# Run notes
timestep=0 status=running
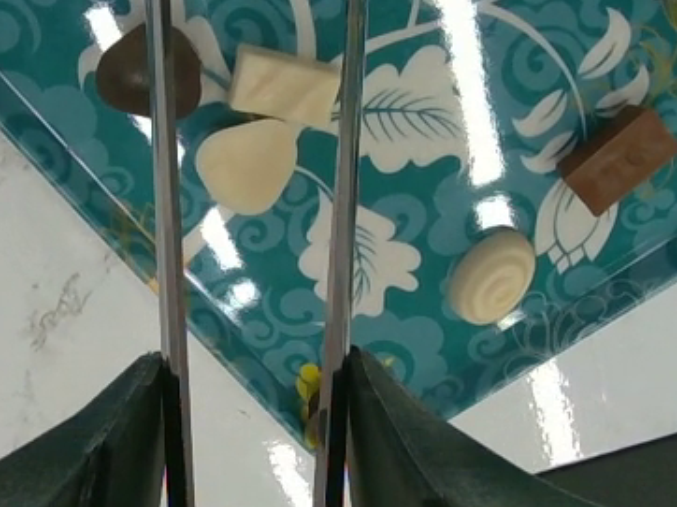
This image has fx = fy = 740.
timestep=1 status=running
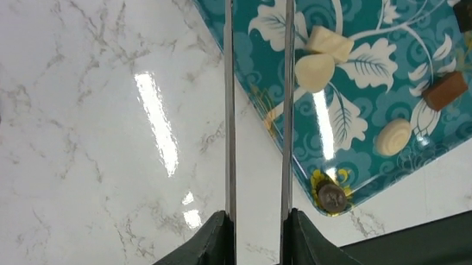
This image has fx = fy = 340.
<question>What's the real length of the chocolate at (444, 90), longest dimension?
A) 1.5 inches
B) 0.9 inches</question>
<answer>A</answer>
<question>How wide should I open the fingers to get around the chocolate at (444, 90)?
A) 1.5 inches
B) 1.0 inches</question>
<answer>B</answer>
